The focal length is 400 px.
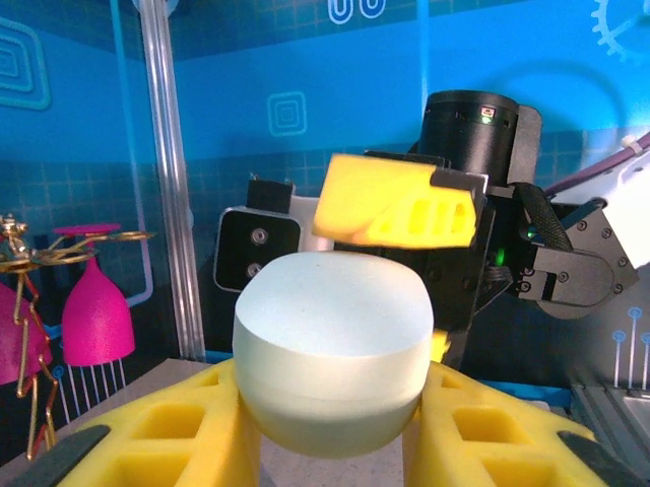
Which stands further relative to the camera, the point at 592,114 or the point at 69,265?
the point at 69,265

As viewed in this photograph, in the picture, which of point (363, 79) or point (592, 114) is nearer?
point (592, 114)

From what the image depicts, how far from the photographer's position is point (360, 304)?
7.7 cm

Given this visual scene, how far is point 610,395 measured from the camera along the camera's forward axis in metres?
0.598

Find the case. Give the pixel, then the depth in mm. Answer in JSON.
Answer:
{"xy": [329, 335], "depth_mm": 67}

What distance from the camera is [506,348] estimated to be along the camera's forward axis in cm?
66.3

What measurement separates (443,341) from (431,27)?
23.83 inches

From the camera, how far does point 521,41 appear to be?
582mm

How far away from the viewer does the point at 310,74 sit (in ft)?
2.271

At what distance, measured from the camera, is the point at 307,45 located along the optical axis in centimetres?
68.6

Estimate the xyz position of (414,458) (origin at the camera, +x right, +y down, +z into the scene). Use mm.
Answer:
(14, 34, 62)

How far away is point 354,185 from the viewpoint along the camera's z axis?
114 mm

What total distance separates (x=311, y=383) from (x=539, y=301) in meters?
0.216

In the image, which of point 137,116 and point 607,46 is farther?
point 137,116

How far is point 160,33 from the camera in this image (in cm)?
75.0

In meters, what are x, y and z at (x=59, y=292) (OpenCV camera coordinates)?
(-0.407, 0.076, 0.600)

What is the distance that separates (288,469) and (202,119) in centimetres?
62.9
